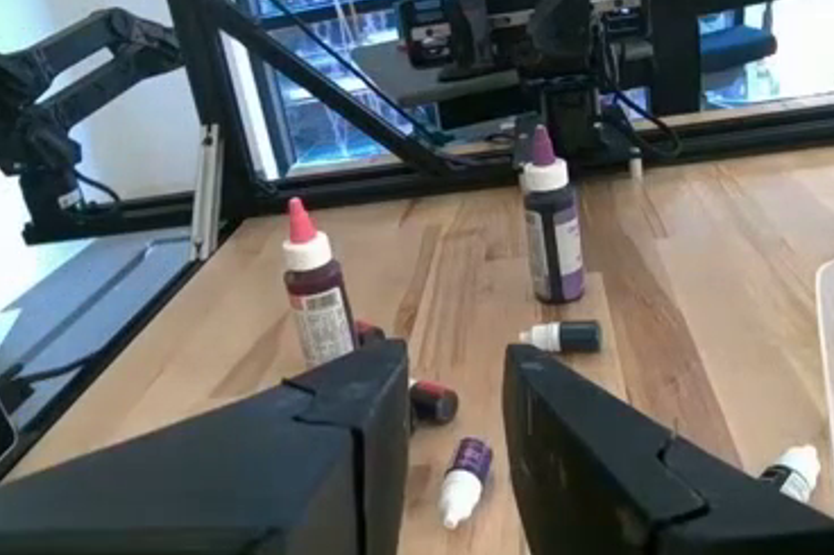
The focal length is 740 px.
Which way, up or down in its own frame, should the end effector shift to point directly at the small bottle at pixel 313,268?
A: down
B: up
A: down
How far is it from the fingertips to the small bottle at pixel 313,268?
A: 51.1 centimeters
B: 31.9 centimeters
B: 31.9 centimeters
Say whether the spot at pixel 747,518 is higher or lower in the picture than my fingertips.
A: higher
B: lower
B: lower
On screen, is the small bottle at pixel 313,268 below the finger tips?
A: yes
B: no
B: no
